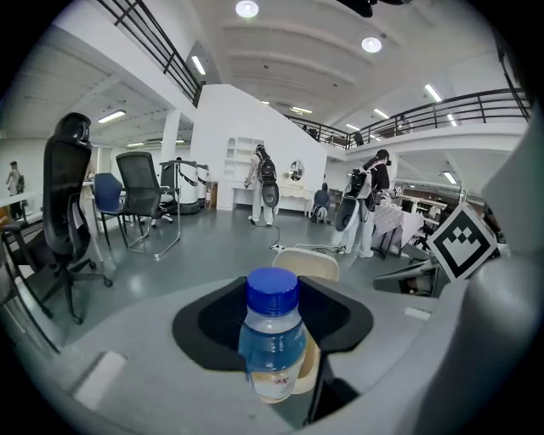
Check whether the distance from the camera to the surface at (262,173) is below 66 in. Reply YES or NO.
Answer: NO
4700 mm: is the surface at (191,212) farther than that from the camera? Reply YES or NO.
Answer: NO
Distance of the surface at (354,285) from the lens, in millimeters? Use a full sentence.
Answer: The estimated depth of the surface at (354,285) from the camera is 1024 mm.
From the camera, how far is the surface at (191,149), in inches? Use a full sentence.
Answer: Along the camera's viewing axis, the surface at (191,149) is 121.1 in out.
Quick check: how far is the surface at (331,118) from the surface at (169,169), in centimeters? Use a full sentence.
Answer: The distance from the surface at (331,118) to the surface at (169,169) is 876.3 cm.
